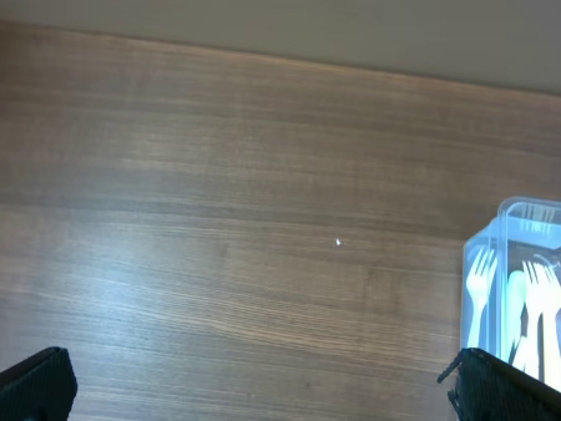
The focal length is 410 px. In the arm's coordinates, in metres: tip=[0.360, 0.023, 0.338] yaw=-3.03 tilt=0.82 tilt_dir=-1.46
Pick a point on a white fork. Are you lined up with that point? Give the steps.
White fork: pixel (484, 265)
Going straight down, the gripper lands at: (267, 374)
Offset right in the image ≈ 0.250 m
Offset up in the image ≈ 0.120 m
Image right, in the arm's axes = (cos(yaw), sin(yaw)) = (cos(-3.03), sin(-3.03)) = (-0.994, -0.111)
Image up, in the arm's axes = (-sin(yaw), cos(yaw)) = (0.111, -0.994)
Move = offset right × image right + offset up × image up = 0.250 × (-0.994, -0.111) + 0.120 × (0.111, -0.994) = (-0.235, -0.147) m
New position = tip + move = (0.360, 0.023) + (-0.235, -0.147) = (0.125, -0.124) m
Length of the move = √((-0.235)² + (-0.147)²) = 0.277 m
Lined up (within 0.02 m)? 0.277 ≥ 0.02, so no
